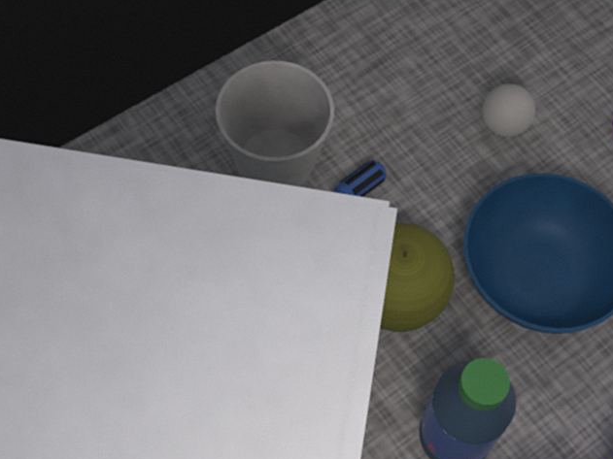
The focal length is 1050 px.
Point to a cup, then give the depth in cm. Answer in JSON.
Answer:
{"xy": [275, 120], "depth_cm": 85.1}

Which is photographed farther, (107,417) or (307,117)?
(307,117)

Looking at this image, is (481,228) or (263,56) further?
(263,56)

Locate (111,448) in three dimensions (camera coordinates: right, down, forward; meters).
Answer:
(-0.087, 0.098, 0.469)

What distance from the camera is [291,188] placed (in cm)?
53.0

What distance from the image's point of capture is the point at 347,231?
52.0cm

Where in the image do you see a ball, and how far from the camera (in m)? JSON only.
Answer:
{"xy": [508, 110], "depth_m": 0.831}

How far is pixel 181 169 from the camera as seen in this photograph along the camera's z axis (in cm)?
53.3

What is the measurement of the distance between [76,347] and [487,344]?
1.258ft

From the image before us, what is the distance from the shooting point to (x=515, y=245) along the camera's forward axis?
32.16 inches

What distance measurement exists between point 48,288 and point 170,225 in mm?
66

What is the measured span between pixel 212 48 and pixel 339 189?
1.759 feet

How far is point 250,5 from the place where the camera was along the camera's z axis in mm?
1275

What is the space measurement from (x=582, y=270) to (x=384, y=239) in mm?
340

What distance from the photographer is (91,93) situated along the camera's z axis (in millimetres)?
1219

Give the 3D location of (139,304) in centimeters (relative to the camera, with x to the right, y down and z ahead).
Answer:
(-8.0, 3.6, 50.0)

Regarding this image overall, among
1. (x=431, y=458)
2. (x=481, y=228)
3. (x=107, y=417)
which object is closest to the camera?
(x=107, y=417)

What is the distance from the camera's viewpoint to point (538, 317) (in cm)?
78.5

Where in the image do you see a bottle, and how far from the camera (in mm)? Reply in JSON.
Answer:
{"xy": [467, 413], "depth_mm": 656}

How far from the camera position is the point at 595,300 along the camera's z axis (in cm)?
78.6
